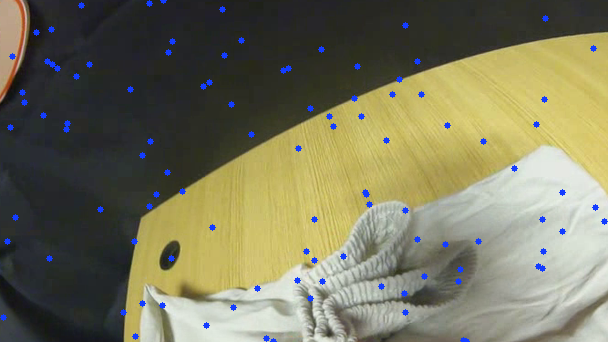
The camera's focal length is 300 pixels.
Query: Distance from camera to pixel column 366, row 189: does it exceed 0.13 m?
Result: Yes.
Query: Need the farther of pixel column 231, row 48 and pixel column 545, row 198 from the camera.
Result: Pixel column 231, row 48.
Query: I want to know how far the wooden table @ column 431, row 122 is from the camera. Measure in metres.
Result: 0.340 m.
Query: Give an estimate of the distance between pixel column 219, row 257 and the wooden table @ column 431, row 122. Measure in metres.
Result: 0.341 m.
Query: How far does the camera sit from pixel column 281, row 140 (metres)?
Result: 0.471 m.
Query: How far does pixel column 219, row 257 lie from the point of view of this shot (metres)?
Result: 0.361 m.
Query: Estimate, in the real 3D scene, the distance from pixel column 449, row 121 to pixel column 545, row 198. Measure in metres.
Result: 0.173 m.
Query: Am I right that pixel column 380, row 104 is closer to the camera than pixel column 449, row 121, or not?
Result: No.
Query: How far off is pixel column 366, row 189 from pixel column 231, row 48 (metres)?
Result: 0.273 m.
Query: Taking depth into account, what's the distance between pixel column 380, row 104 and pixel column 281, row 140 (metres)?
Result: 0.169 m.
